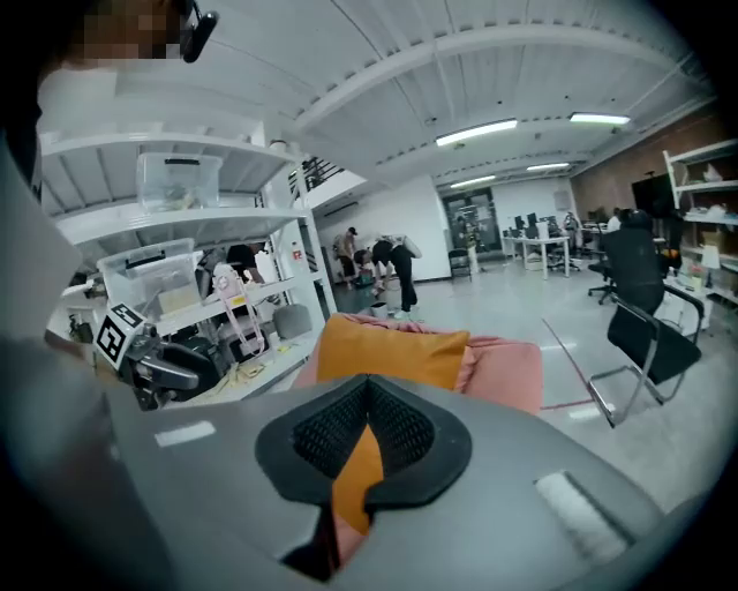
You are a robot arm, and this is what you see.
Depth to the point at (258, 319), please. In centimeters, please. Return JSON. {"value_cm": 101.1}
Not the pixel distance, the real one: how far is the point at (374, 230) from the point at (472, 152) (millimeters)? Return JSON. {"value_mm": 3023}
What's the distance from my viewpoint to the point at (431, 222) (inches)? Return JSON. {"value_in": 157.1}
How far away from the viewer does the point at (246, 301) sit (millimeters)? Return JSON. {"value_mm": 719}
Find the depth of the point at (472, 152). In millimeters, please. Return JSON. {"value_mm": 2886}
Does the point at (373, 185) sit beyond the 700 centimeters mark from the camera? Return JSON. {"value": false}
